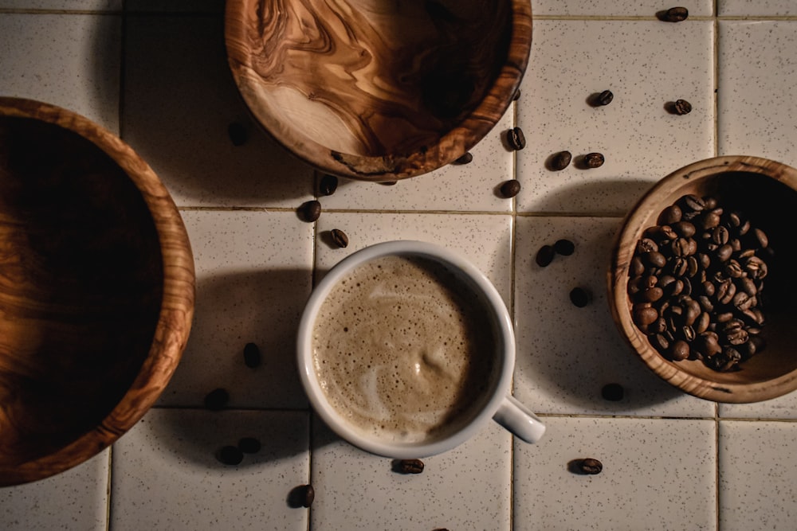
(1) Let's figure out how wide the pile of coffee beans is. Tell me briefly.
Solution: That'd be about 2.7 in.
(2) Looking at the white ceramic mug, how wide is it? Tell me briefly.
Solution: Best guess: 3.8 in.
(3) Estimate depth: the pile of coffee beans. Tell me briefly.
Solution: 15.9 in or so.
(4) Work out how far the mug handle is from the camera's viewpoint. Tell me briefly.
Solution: I'd estimate 14.4 in.
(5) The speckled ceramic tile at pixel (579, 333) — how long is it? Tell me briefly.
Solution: I make the speckled ceramic tile at pixel (579, 333) about 4.6 in.
